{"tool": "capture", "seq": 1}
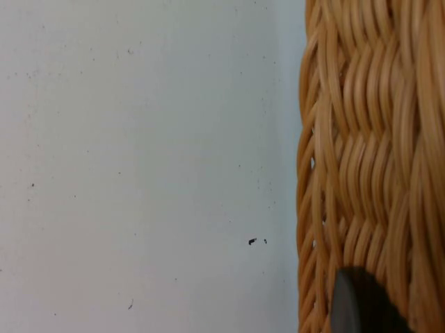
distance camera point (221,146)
The range from the camera to point (221,146) is 28.2 cm.
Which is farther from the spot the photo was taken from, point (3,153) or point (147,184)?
As for point (3,153) and point (147,184), the farther away is point (147,184).
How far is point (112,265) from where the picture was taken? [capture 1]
The depth of point (112,265) is 23.8 cm.
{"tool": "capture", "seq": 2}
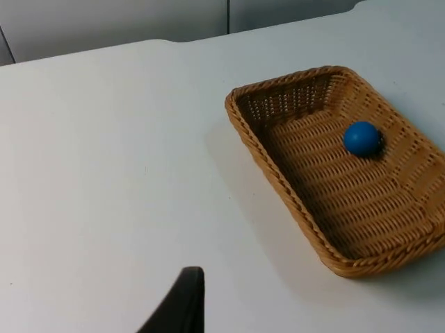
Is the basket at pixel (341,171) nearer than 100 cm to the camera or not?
Yes
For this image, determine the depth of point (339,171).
The estimated depth of point (339,171) from the camera is 53.4 cm.
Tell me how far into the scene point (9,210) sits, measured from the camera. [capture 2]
In camera coordinates, point (9,210) has a depth of 50.5 cm.
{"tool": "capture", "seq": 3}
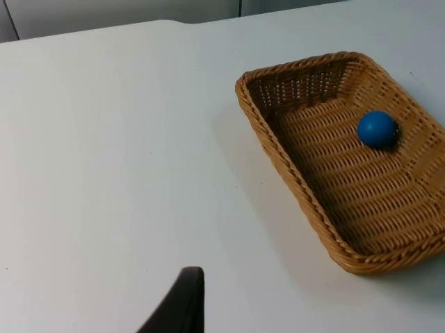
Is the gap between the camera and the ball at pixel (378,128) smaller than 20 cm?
No
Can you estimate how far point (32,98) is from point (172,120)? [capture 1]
Point (172,120) and point (32,98) sit about 7.9 cm from each other.
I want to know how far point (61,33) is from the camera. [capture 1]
Point (61,33) is at a depth of 22.1 cm.
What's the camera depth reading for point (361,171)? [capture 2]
Point (361,171) has a depth from the camera of 53.3 cm.
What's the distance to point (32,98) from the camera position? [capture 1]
The distance between the lens and point (32,98) is 21.3 cm.
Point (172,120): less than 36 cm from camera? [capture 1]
Yes
